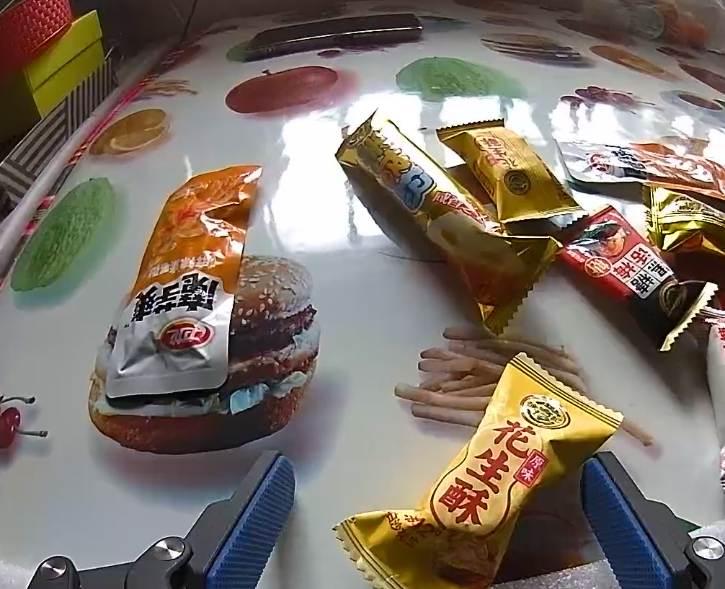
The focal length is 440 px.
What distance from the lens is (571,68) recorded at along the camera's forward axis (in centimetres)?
30.4

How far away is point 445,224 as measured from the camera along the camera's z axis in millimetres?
152

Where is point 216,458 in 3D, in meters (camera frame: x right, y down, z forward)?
(-0.046, 0.049, 0.125)

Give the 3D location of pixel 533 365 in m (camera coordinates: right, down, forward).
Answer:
(0.053, 0.022, 0.128)

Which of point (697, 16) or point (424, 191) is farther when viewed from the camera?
point (697, 16)

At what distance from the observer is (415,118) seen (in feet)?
0.801

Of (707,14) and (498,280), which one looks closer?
(498,280)

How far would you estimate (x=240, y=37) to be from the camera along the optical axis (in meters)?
0.420

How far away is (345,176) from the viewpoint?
21.0 centimetres

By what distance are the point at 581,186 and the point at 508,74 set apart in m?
0.147

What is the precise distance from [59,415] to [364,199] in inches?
6.22

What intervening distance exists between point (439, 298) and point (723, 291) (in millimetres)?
125

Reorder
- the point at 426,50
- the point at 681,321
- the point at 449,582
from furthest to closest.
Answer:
the point at 426,50 → the point at 681,321 → the point at 449,582

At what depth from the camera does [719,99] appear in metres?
0.290

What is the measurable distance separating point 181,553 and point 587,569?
0.323 feet

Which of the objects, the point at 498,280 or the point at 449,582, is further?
the point at 498,280

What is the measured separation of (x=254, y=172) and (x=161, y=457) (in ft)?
0.455

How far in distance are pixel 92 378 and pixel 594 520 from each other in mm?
177

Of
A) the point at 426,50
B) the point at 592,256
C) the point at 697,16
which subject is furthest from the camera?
the point at 697,16

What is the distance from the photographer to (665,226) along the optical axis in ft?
0.504

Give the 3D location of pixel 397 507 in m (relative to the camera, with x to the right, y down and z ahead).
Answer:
(0.008, 0.058, 0.111)

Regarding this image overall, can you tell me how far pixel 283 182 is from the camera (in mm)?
212

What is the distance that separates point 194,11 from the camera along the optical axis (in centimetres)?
48.6
